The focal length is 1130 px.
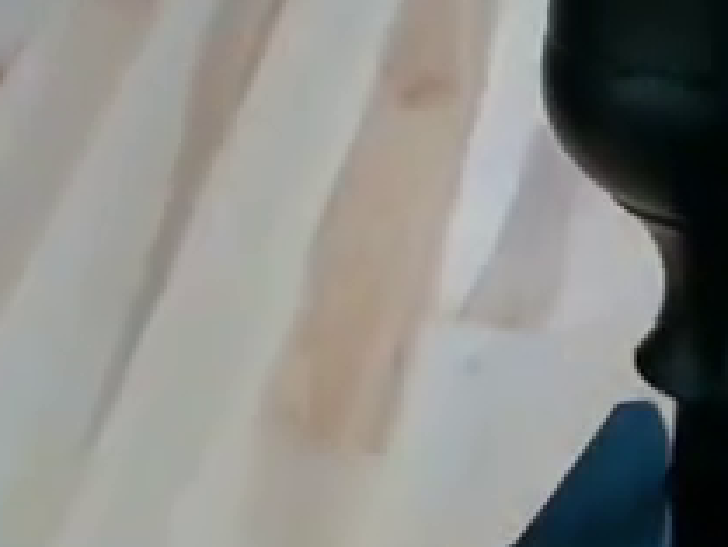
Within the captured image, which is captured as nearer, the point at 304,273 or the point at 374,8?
the point at 304,273

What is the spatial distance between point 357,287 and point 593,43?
12.28 inches

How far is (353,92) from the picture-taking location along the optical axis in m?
0.439

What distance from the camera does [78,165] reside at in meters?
0.433

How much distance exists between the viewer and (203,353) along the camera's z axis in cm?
37.9

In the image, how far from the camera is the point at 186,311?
389 mm

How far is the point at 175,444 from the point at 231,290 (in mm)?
56

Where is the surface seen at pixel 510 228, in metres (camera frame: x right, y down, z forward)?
(0.051, -0.016, 0.392)

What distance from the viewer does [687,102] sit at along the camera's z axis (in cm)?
7.2

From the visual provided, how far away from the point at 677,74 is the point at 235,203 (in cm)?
34.8

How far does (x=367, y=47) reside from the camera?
17.79 inches

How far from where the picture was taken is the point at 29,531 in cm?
35.2

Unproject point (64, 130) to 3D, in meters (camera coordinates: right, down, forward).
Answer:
(-0.105, -0.052, 0.443)

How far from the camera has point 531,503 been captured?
33.3 centimetres

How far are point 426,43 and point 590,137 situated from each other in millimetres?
378

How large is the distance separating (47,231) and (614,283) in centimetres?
19.4

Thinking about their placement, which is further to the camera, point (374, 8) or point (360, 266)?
point (374, 8)

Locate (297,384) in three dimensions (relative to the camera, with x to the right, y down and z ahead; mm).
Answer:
(-19, 35, 367)

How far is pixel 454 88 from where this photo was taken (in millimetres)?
433

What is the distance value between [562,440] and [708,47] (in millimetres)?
284
